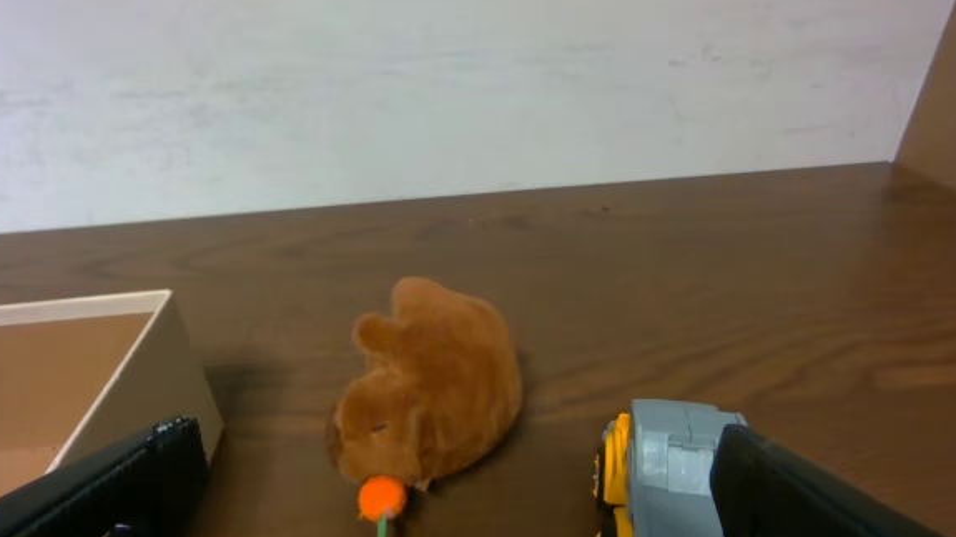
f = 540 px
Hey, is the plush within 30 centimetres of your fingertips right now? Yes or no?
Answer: yes
